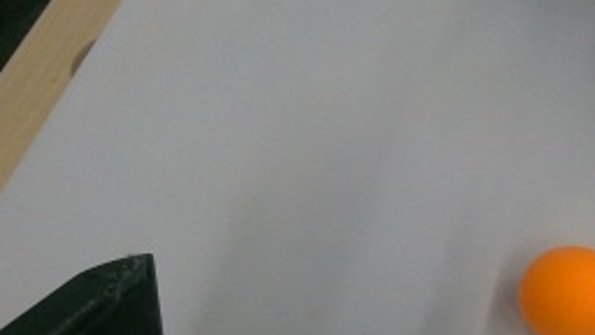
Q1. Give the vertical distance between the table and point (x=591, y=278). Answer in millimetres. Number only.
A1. 38

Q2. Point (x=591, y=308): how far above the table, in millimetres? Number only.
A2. 35

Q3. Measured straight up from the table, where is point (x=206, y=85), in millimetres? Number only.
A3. 0

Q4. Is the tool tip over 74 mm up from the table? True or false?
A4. True

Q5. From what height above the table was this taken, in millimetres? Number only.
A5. 226

